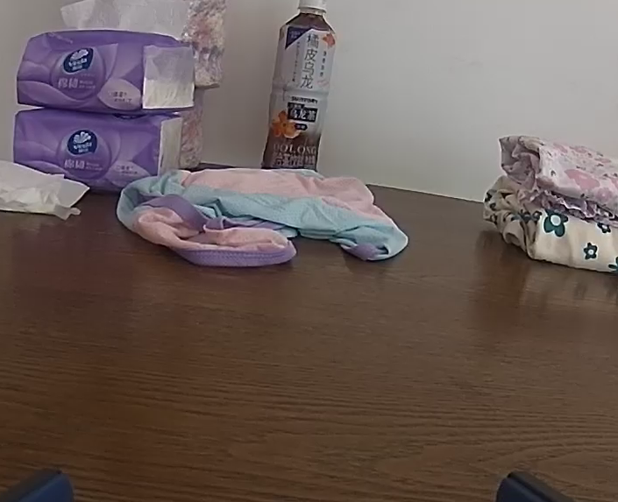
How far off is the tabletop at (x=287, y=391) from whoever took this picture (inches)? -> 10.8 inches
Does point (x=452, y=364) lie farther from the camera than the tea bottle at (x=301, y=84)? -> no
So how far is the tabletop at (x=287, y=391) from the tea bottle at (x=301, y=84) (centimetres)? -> 48.9 centimetres
